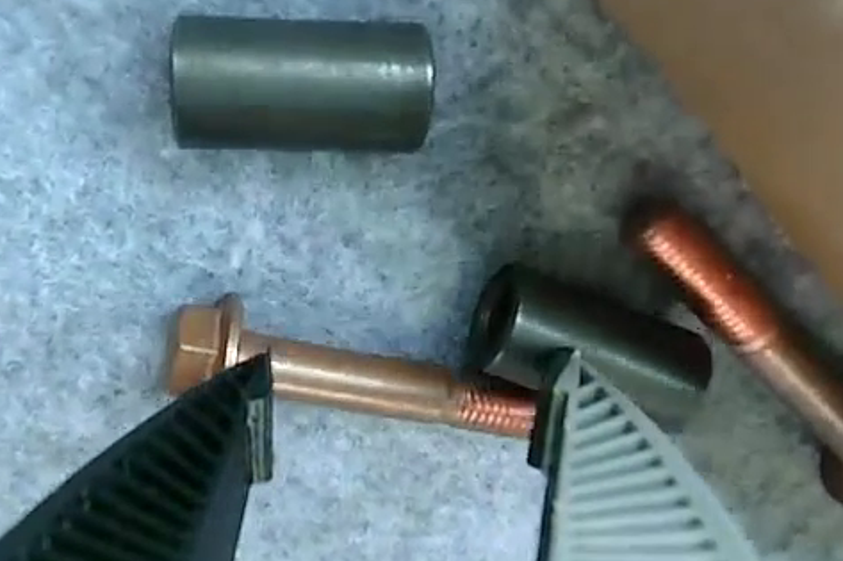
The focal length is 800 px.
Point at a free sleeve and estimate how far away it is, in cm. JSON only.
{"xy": [298, 86], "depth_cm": 10.2}
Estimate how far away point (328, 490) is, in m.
0.140
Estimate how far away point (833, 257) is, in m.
0.117
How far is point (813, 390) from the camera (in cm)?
13.0
